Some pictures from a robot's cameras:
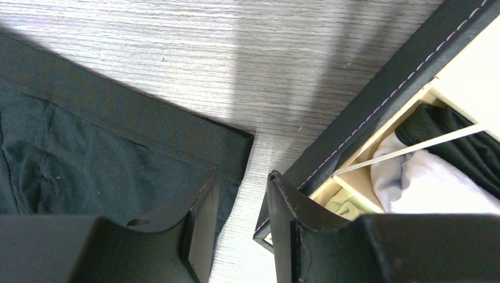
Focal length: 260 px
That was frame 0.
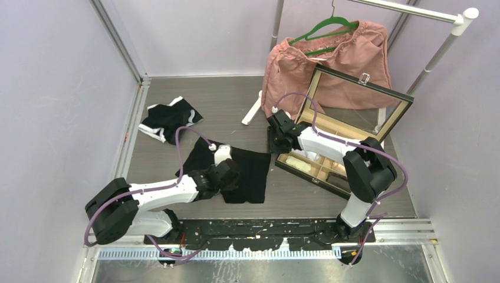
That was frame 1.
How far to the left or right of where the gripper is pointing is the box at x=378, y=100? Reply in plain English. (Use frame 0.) Close to 6.5 cm to the right.
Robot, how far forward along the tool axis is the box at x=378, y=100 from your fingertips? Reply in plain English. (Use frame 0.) Close to 1.0 cm.
